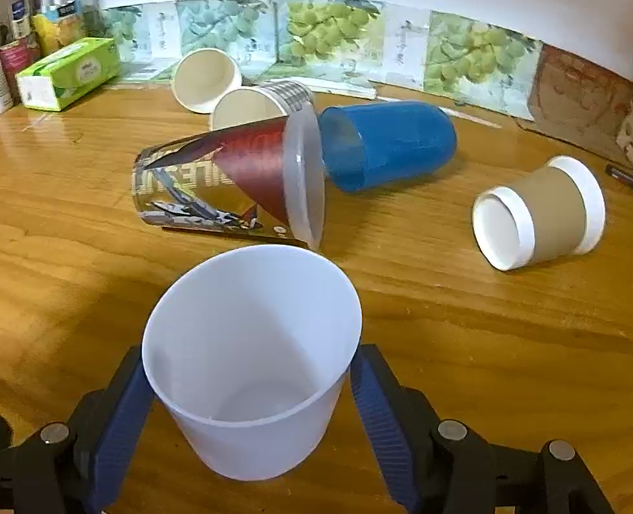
Operator: What depth would a depth sensor at the camera report for the green tissue box?
Robot: 39.2 cm
Operator: Is there a brown-sleeved paper cup in view? Yes or no?
Robot: yes
